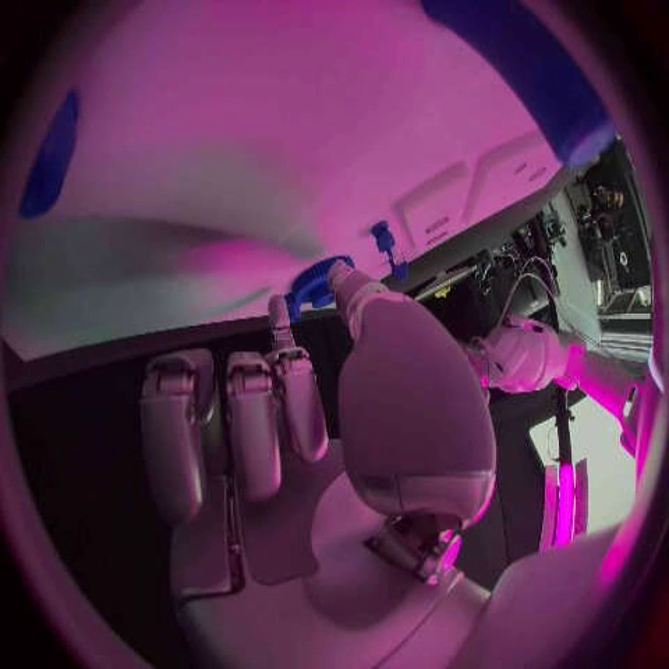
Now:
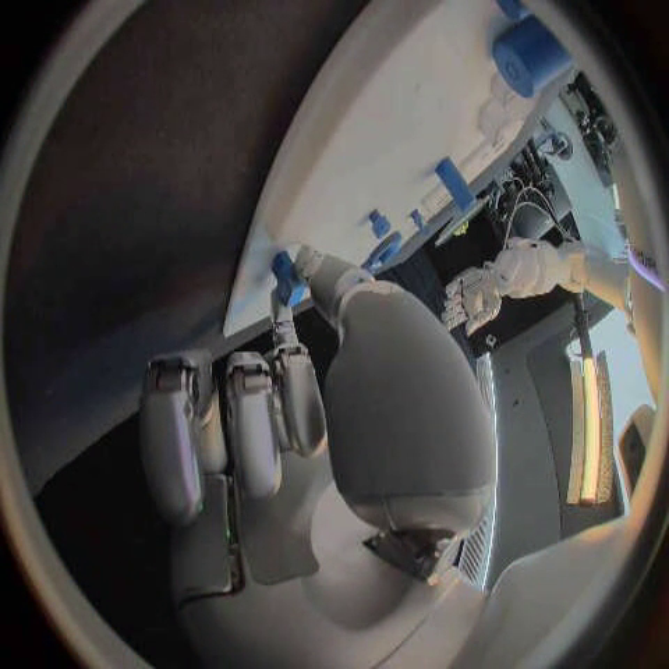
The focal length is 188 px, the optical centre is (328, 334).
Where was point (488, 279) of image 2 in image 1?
[476, 361]
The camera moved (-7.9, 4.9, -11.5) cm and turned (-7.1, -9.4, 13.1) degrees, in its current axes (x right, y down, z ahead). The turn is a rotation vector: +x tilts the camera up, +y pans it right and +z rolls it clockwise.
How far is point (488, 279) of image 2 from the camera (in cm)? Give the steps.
In image 1: (476, 361)
Lens distortion: too large to triangulate
Depth by eye ≈ 30.0 cm
